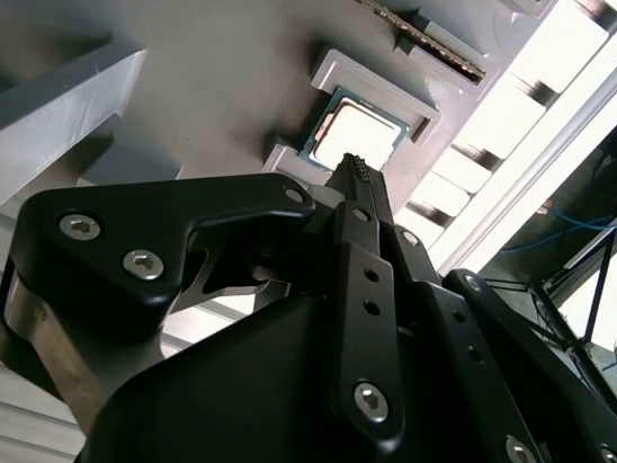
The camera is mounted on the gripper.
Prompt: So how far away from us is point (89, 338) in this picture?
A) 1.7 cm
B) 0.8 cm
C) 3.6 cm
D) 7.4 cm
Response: D)

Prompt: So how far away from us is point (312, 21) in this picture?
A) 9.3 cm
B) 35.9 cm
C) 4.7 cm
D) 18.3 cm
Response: D)

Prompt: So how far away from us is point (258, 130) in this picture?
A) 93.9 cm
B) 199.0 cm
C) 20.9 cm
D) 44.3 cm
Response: C)

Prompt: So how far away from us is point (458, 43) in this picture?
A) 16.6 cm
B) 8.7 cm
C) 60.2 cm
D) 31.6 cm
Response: A)

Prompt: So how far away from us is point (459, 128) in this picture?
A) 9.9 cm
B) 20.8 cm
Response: B)

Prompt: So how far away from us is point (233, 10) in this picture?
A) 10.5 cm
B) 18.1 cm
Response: B)

